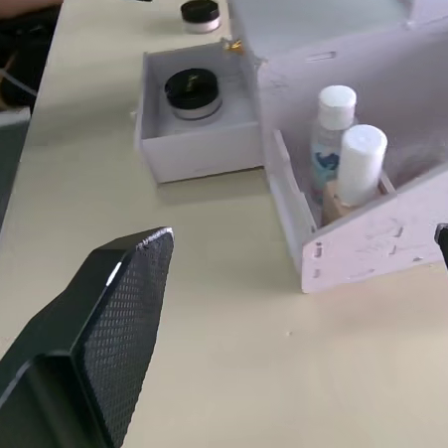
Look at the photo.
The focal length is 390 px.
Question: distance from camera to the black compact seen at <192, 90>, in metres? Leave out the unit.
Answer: 0.371

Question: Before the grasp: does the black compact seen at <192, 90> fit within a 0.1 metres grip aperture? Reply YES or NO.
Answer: YES

